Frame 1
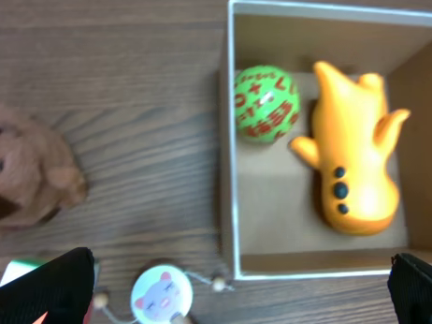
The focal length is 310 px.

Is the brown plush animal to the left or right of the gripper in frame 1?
left
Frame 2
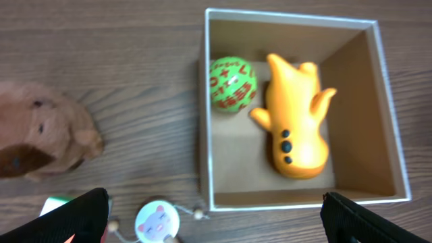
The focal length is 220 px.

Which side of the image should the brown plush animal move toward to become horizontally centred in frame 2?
right
